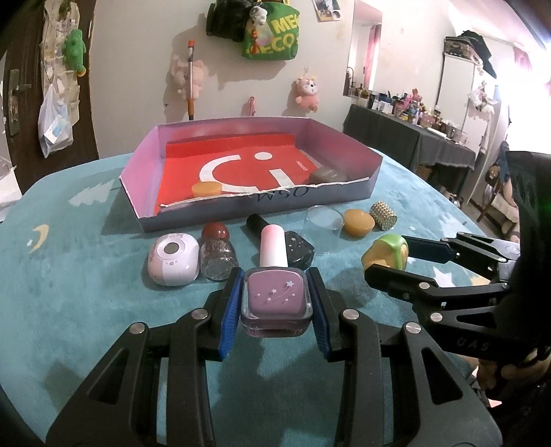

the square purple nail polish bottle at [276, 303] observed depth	3.8 inches
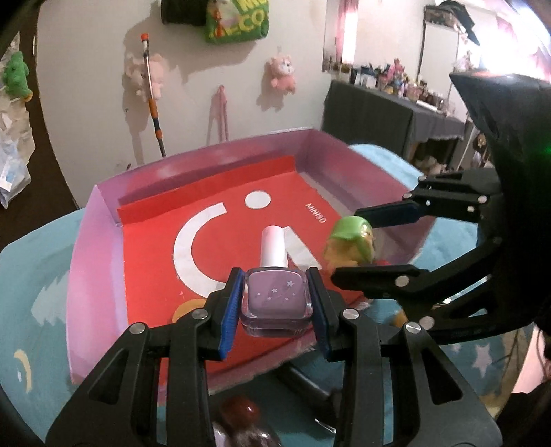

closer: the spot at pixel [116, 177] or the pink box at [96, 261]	the pink box at [96, 261]
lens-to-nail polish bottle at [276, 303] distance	3.7 inches
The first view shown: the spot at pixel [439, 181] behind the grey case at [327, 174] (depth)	52.8 inches
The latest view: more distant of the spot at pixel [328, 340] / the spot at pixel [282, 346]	the spot at pixel [282, 346]
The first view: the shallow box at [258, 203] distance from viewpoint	8.6 inches
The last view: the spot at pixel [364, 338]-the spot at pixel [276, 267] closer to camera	the spot at pixel [364, 338]
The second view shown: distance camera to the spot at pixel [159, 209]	9.3 inches
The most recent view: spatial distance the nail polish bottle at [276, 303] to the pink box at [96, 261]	6.8 inches
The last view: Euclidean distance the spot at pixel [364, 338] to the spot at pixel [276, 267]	2.4 inches
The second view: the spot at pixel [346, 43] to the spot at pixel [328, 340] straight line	66.2 inches
